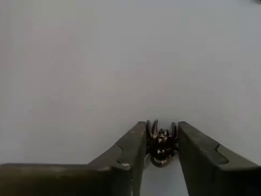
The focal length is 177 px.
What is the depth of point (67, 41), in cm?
11.5
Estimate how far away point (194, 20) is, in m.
0.113
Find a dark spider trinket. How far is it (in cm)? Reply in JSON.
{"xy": [160, 146], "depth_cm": 10.1}
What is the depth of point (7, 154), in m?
0.108
